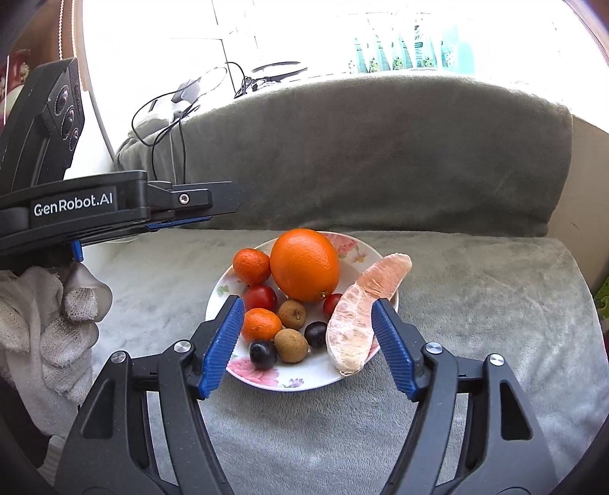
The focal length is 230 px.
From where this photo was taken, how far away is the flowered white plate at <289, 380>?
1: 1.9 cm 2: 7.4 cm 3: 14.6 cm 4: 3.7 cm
3
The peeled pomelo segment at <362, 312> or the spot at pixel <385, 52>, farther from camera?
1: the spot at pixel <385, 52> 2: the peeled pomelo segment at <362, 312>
1
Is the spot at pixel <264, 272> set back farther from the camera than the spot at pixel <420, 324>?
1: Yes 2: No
1
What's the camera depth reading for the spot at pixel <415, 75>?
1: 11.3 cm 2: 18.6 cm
2
